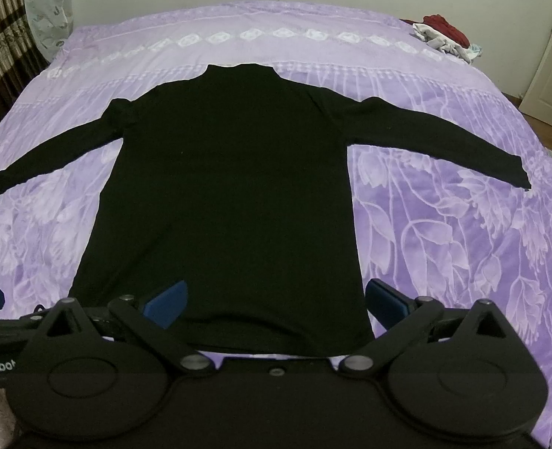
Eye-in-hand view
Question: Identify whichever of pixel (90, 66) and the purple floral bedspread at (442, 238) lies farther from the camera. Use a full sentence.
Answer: Between the purple floral bedspread at (442, 238) and pixel (90, 66), the one that lies farther from the camera is pixel (90, 66).

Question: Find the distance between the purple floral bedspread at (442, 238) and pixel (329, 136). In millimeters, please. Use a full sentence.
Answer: The distance separating the purple floral bedspread at (442, 238) and pixel (329, 136) is roughly 236 mm.

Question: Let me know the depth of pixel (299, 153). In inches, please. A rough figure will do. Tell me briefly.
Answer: Pixel (299, 153) lies at roughly 16 in from the camera.

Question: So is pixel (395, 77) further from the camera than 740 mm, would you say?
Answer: No

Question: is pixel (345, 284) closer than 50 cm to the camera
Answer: Yes

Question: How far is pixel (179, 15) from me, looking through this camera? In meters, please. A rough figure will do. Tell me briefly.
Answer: From the lens, pixel (179, 15) is about 0.77 m away.

